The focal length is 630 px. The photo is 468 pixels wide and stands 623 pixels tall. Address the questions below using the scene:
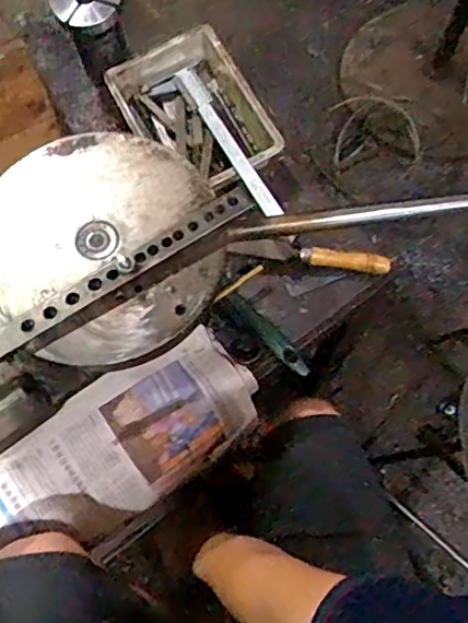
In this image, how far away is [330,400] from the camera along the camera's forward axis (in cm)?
63.2

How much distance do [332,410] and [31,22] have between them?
55.7cm

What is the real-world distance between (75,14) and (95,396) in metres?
0.38

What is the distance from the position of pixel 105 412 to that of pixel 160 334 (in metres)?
0.13

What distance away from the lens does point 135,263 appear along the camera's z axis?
450 mm

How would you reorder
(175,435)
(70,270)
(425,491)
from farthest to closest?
(425,491) > (175,435) > (70,270)

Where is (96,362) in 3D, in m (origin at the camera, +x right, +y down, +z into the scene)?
(-0.096, 0.036, 0.444)

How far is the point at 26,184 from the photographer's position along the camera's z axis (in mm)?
488

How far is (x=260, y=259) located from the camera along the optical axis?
0.60 m

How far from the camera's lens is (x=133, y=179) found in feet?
1.60

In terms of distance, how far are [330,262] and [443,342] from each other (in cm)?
14.9

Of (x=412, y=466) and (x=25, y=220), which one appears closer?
(x=25, y=220)

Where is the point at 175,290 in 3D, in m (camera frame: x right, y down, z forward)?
(-0.043, -0.016, 0.458)

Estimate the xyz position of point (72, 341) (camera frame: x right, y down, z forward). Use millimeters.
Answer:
(-113, 21, 442)

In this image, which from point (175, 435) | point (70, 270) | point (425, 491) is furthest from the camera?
point (425, 491)

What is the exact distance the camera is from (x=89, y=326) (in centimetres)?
44.6

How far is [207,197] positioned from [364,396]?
27.9 cm

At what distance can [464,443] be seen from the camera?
61.9cm

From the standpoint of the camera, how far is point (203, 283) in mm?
462

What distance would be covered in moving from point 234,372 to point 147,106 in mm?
302

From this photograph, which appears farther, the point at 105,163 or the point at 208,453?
the point at 208,453

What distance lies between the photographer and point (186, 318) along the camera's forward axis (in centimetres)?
45.5
